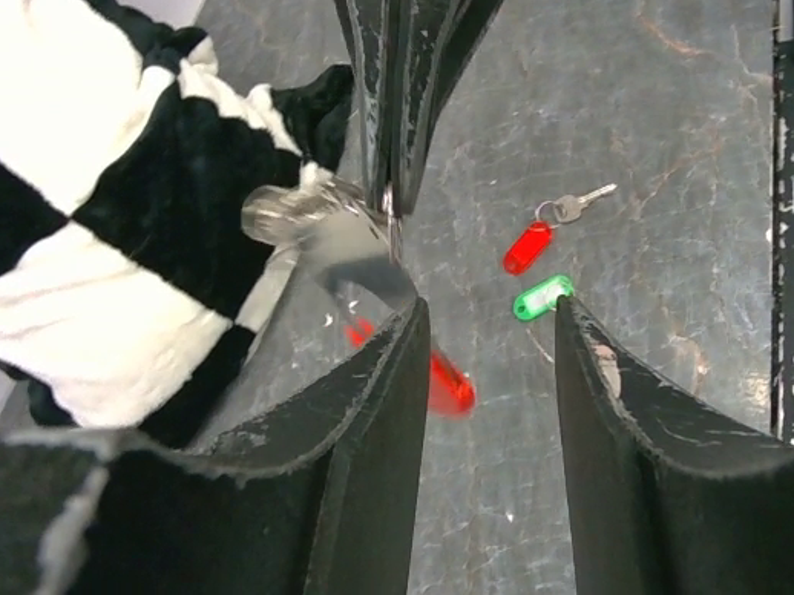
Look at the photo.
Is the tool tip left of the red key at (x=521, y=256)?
yes
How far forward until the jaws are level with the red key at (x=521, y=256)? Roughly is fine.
Approximately 9 in.
